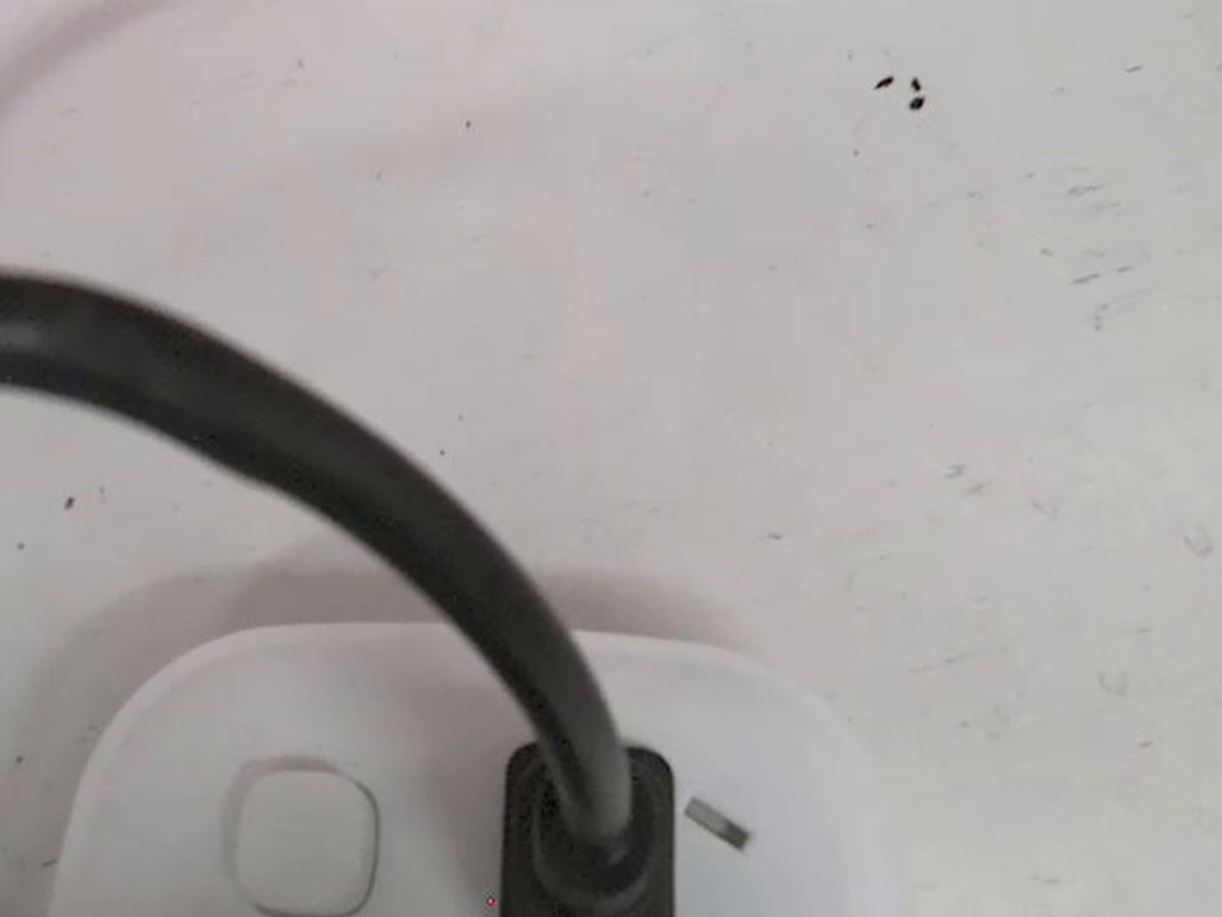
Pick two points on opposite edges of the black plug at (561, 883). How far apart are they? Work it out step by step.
True size ≈ 1.8 cm
Edges: (499, 883), (674, 883)
Apparent size = 674 - 499 = 175 px
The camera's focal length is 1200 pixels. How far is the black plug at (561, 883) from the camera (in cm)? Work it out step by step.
Distance = focal length × true size / apparent size = 1200 × 1.8 / 175 = 12.3 cm
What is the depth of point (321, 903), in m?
0.129
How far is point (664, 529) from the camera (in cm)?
17.4
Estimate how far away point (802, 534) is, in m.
0.172
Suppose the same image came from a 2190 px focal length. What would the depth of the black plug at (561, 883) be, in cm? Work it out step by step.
Distance = focal length × true size / apparent size = 2190 × 1.8 / 175 = 22.5 cm
